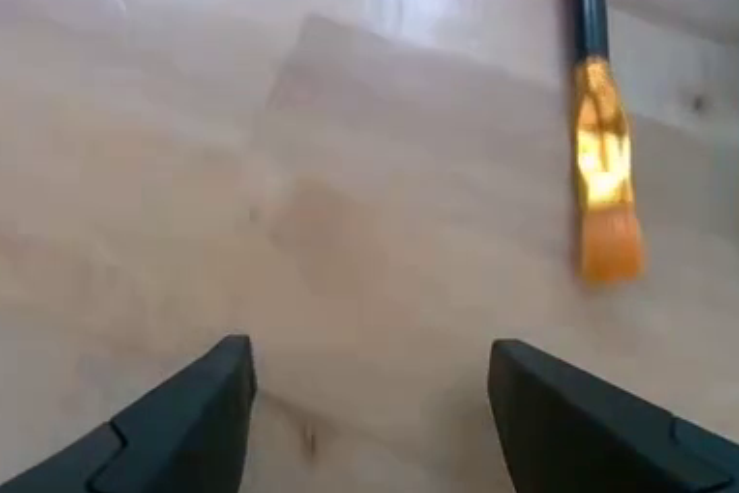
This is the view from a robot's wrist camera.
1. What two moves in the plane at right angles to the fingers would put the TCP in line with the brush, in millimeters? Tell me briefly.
It needs 44 millimetres right and 19 millimetres up.
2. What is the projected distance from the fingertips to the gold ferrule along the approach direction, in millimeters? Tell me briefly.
The gold ferrule is 29 millimetres ahead.
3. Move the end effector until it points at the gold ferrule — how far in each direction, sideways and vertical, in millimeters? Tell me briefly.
Slide 45 millimetres right and 35 millimetres up.
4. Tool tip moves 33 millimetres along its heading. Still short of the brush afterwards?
no
